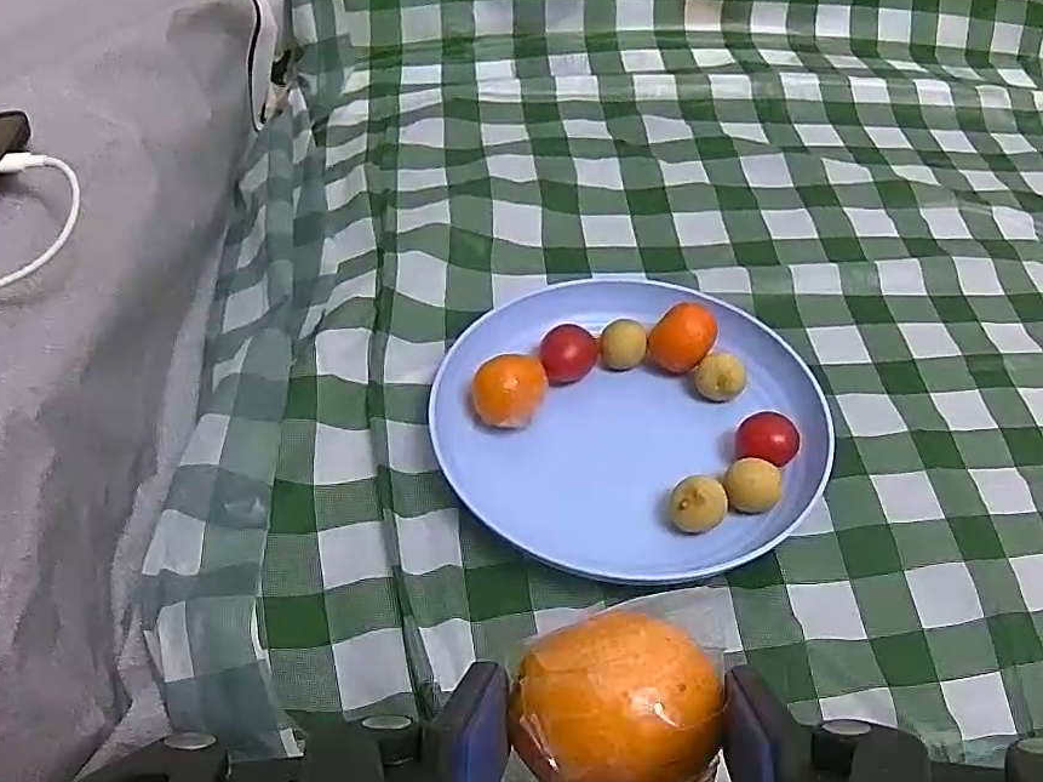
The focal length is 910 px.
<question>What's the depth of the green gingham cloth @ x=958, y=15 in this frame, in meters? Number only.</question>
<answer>0.728</answer>
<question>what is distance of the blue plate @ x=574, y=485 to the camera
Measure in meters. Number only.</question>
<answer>0.428</answer>
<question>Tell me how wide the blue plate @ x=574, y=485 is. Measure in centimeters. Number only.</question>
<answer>19.5</answer>
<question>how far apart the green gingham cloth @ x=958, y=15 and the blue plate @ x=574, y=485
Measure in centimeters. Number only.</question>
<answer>62.5</answer>
